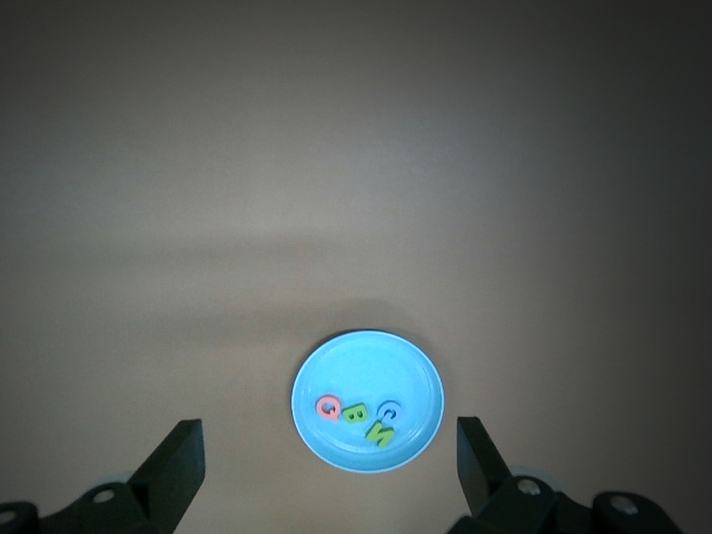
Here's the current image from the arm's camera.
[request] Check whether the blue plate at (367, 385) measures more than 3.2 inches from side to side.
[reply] yes
